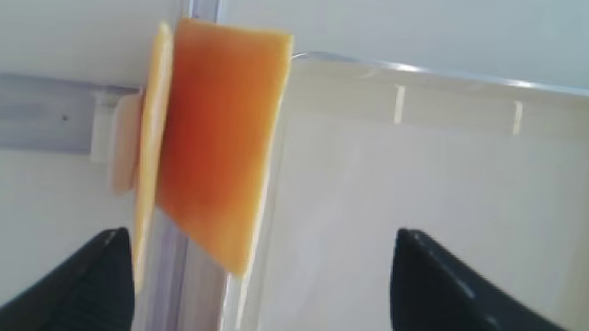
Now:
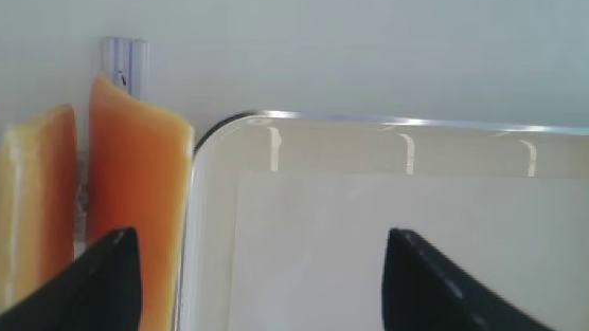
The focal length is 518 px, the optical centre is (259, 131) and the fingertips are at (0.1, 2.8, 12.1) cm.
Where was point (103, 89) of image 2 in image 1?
[192, 26]
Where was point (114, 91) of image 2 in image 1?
[207, 25]
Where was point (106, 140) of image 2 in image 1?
[192, 71]
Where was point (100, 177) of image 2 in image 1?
[180, 105]
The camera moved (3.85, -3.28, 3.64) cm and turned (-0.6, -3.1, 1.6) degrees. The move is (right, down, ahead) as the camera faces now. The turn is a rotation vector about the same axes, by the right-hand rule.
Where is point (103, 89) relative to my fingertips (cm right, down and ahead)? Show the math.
Same point in image 1: (192, 26)
Lens distortion: small
Without the rotation = (192, 26) rotated by (0.6, 3.1, -1.6) degrees = (217, 22)
Shift in x = 217 - 103 = 114 px
Pixels from centre = 217 - 259 = -42 px
Depth = (focal length * move right - pixels from centre * move ahead) / shift = (518 * 3.85 - (-42) * 3.64) / 114 = (1994.3 - (-152.88)) / 114 = 2147.18 / 114 = 18.8 cm
Right of the camera = (x - centre x) * depth / focal length = (103 - 259) * 18.8 / 518 = -5.7 cm
Down from the camera = (y - centre y) * depth / focal length = (89 - 131) * 18.8 / 518 = -1.5 cm
Offset = (right, down, depth) - fingertips = (-5.7, -1.5, 18.8) - (0.1, 2.8, 12.1) = (-5.8, -4.3, 6.7) cm
Between the fingers? no
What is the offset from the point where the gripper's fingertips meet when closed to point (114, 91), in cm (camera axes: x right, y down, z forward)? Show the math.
Same point in image 1: (207, 25)
Lens distortion: small
Without the rotation = (207, 25) rotated by (0.6, 3.1, -1.6) degrees = (232, 21)
Shift in x = 232 - 114 = 118 px
Pixels from centre = 232 - 259 = -27 px
Depth = (focal length * move right - pixels from centre * move ahead) / shift = (518 * 3.85 - (-27) * 3.64) / 118 = (1994.3 - (-98.28)) / 118 = 2092.58 / 118 = 17.7 cm
Right of the camera = (x - centre x) * depth / focal length = (114 - 259) * 17.7 / 518 = -5.0 cm
Down from the camera = (y - centre y) * depth / focal length = (91 - 131) * 17.7 / 518 = -1.4 cm
Offset = (right, down, depth) - fingertips = (-5.0, -1.4, 17.7) - (0.1, 2.8, 12.1) = (-5.1, -4.2, 5.6) cm
Between the fingers? no
